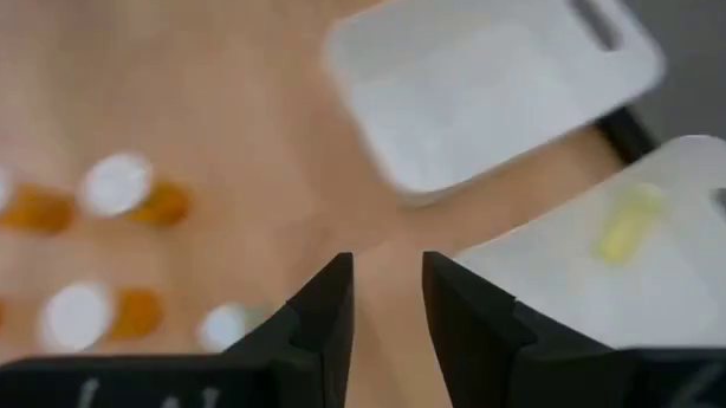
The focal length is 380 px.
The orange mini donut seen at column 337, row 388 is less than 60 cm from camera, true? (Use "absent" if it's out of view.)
absent
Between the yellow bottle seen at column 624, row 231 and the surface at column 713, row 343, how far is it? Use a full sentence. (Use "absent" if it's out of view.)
The surface at column 713, row 343 and the yellow bottle seen at column 624, row 231 are 9.7 cm apart.
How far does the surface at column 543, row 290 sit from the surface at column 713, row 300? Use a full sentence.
The segment joining the surface at column 713, row 300 and the surface at column 543, row 290 has a length of 12.1 cm.
